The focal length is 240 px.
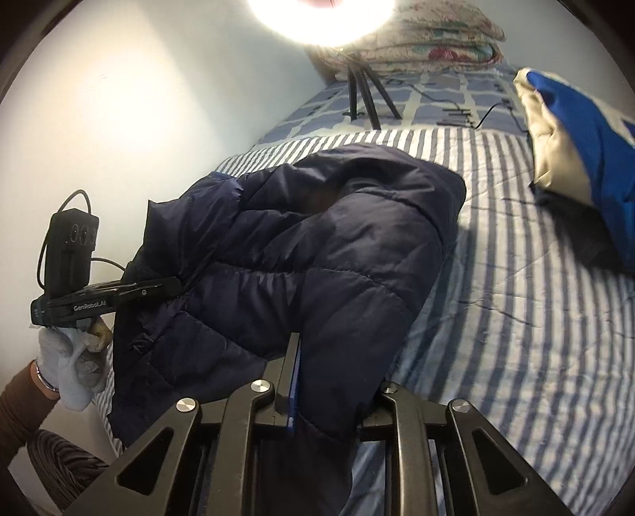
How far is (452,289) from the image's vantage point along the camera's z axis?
20.0cm

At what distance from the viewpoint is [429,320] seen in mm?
195

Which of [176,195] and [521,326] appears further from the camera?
[176,195]

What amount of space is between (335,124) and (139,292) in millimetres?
540

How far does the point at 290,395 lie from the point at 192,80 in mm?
669

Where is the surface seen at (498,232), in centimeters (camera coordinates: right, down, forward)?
(19.1, -4.3, 20.5)

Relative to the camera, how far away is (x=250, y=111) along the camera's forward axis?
0.567 m

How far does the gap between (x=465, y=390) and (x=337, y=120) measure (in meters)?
0.609

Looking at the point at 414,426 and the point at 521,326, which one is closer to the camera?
the point at 414,426

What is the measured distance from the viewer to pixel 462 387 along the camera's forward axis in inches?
5.96

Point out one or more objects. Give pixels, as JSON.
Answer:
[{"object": "folded floral quilt", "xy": [429, 44]}]

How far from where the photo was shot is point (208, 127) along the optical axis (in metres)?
0.484

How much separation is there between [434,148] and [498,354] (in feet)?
1.029

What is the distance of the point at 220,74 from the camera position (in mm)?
445

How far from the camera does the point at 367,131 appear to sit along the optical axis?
41.3 centimetres

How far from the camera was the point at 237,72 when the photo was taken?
0.481m

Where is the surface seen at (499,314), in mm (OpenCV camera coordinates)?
(156, 37, 166)

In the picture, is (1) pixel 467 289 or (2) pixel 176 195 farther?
(2) pixel 176 195
